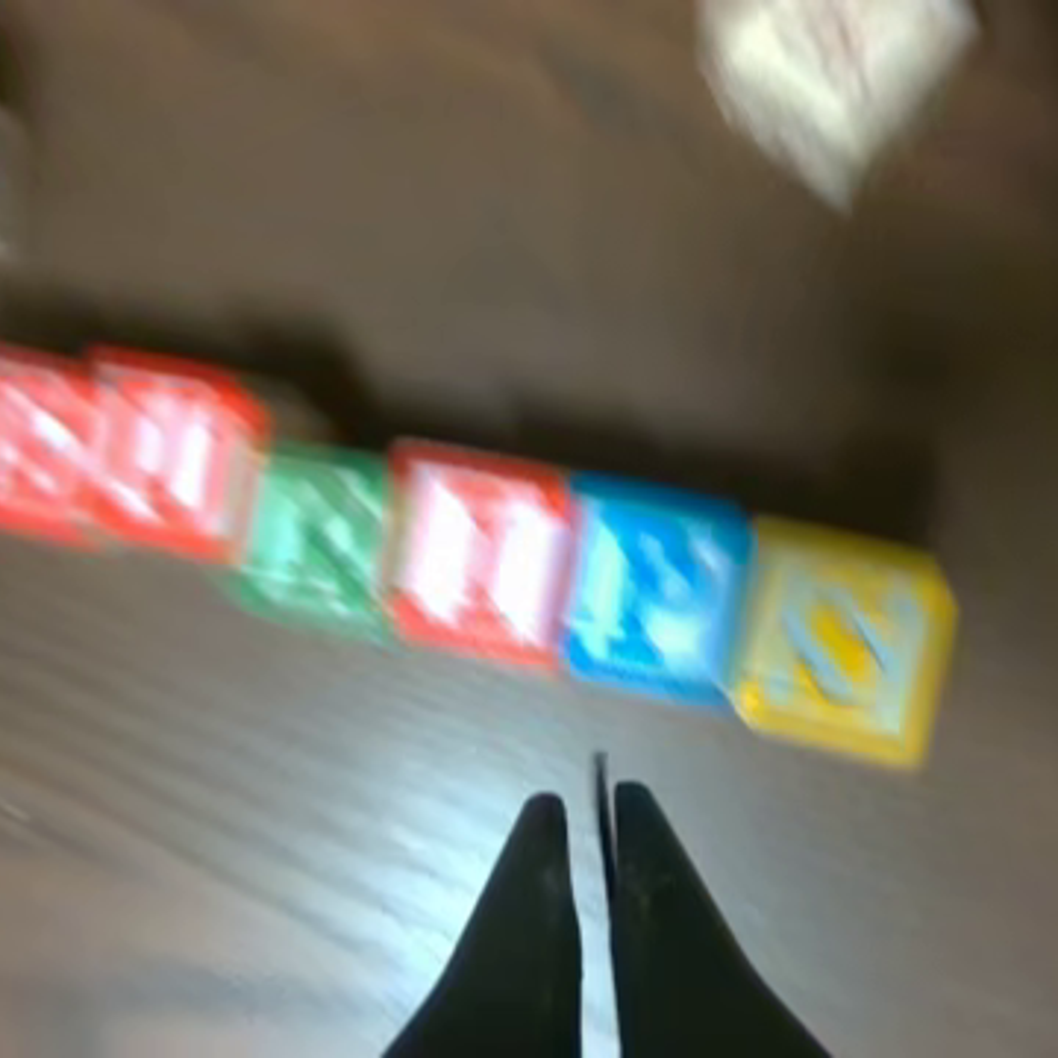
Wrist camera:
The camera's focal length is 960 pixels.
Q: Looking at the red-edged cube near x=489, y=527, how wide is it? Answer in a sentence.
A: I'd say 2.9 centimeters.
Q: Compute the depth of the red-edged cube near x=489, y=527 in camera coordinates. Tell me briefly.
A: Roughly 15.9 centimeters.
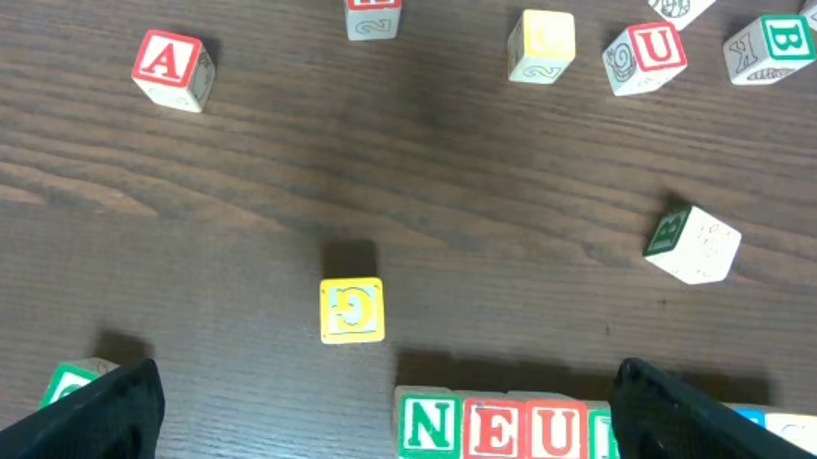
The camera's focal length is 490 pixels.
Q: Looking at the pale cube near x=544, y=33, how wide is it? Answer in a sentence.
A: I'd say 3.7 centimeters.
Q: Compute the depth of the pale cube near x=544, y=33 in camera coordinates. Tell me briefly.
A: Roughly 27.4 centimeters.
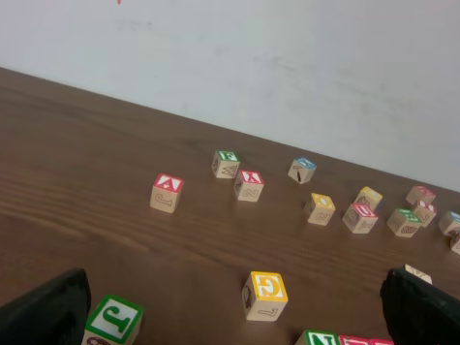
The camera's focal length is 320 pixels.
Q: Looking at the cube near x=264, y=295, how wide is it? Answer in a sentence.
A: I'd say 4.1 centimeters.
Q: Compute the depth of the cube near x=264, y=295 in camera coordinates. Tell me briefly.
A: Roughly 27.2 centimeters.
